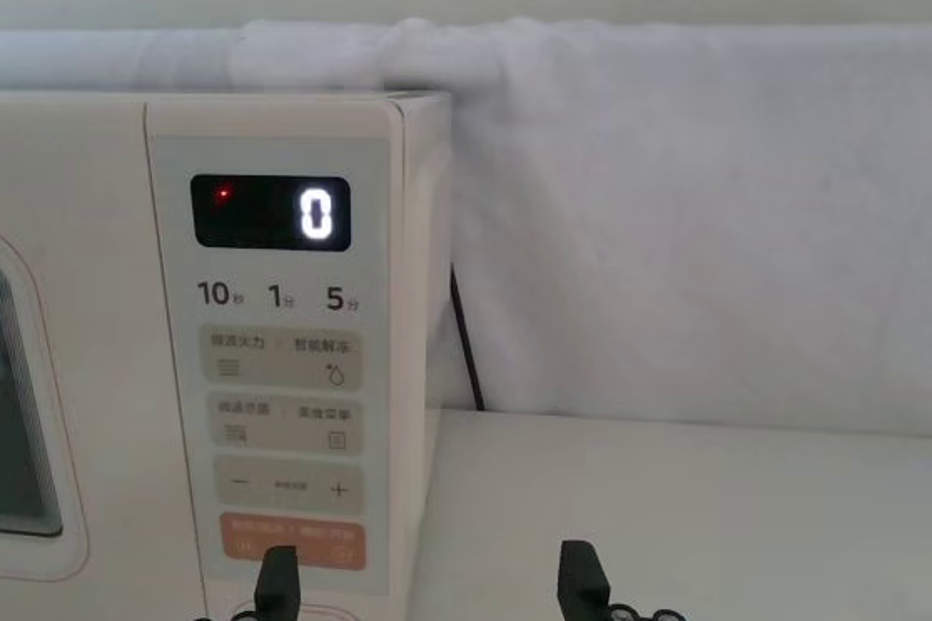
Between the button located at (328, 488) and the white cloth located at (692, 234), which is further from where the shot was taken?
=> the white cloth
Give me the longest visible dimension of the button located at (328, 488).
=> 0.057 m
